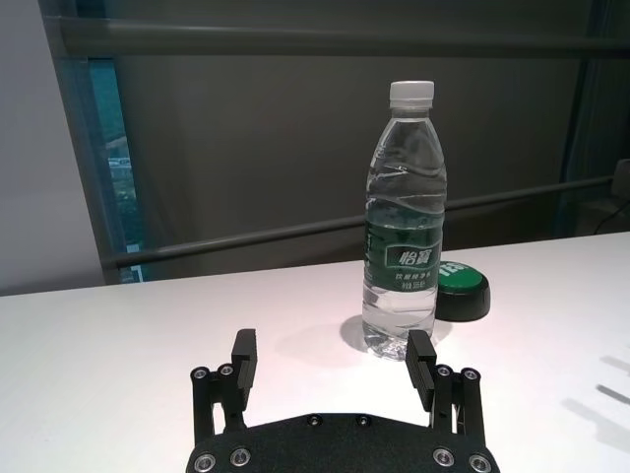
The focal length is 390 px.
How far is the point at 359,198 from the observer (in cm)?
102.3

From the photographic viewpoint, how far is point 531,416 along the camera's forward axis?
0.901 ft

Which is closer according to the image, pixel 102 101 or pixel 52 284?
pixel 52 284

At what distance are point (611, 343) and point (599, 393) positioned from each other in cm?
8.2

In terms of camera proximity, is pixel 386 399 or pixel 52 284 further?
pixel 52 284

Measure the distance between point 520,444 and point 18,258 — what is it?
55.4 centimetres

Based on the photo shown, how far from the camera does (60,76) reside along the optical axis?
0.448 meters

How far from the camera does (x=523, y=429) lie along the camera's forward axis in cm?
26.4

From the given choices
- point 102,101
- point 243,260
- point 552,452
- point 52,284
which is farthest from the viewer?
point 243,260

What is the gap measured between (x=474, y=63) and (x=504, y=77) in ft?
0.350

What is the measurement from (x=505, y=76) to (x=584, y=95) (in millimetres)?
292

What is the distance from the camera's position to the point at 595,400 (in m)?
0.287

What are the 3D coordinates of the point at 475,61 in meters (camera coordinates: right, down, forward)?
(0.423, -0.449, 0.988)

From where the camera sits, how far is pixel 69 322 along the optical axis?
405 millimetres

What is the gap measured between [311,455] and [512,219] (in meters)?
1.285

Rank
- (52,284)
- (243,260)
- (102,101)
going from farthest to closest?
(243,260) → (102,101) → (52,284)

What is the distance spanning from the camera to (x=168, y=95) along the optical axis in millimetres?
796

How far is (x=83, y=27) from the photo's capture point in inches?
20.95

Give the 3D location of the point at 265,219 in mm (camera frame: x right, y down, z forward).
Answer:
(-116, -41, 960)

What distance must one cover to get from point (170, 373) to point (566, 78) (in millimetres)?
1276

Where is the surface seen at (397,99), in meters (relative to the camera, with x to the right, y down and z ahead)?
(0.061, -0.098, 0.276)

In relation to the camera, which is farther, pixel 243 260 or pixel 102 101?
pixel 243 260

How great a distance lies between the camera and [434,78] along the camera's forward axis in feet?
3.177
